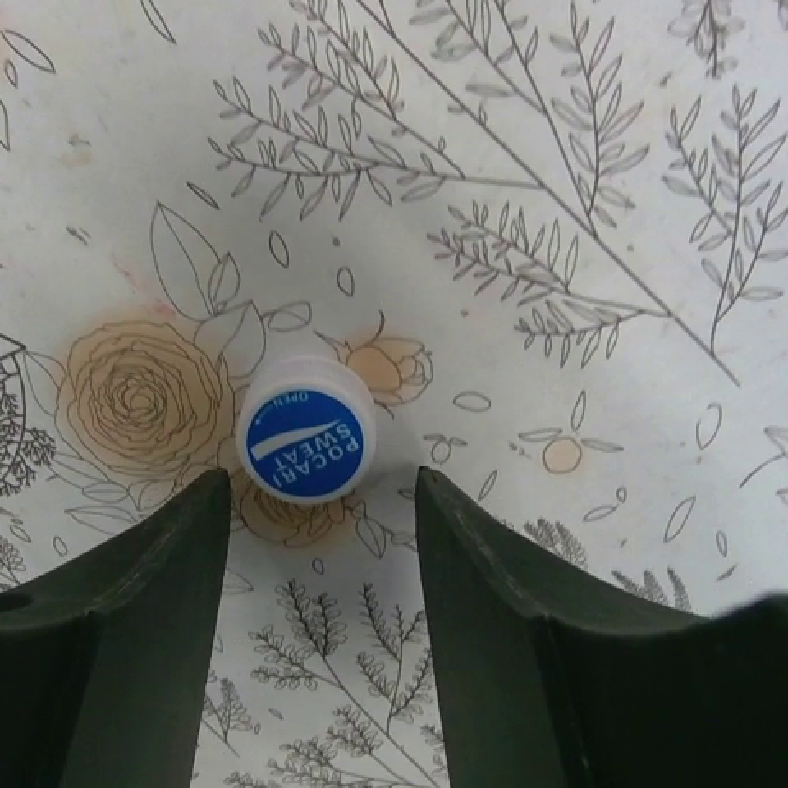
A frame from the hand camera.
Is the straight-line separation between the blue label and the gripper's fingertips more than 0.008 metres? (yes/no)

Yes.

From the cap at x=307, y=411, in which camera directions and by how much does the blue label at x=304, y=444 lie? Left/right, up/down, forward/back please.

Left 0.001 metres, down 0.007 metres, forward 0.002 metres.

